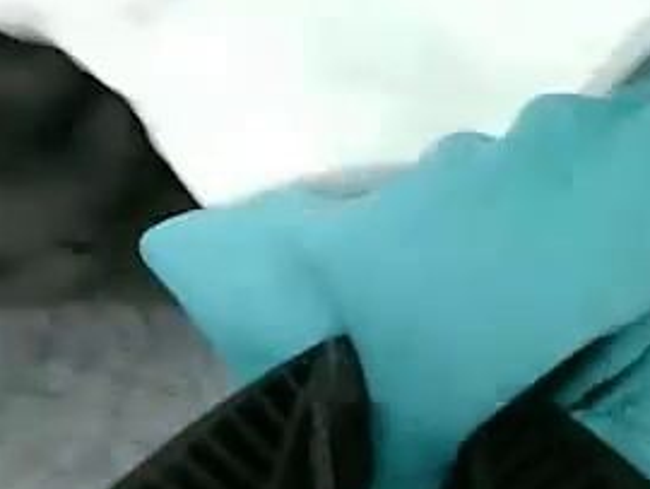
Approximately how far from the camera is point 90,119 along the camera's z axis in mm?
216

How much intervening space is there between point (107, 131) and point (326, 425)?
113mm

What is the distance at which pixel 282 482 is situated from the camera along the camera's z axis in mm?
109

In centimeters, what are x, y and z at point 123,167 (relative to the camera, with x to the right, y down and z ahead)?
(-3.9, -1.5, 21.6)

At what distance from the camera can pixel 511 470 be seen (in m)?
0.109

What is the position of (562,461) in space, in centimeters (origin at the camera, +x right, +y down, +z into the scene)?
(2.4, 2.2, 10.8)

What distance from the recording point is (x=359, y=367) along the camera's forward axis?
0.133 meters

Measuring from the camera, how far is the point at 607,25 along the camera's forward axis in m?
0.201

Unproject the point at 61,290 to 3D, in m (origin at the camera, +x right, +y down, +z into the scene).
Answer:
(-0.053, 0.009, 0.231)

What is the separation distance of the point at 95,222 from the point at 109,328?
0.026 meters

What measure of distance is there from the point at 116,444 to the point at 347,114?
0.094 metres

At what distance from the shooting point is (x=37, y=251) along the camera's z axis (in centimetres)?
22.1

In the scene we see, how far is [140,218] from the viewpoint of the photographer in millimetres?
222

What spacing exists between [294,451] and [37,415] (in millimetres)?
140

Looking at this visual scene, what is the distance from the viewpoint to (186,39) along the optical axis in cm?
20.6

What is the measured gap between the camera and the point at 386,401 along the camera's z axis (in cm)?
13.2
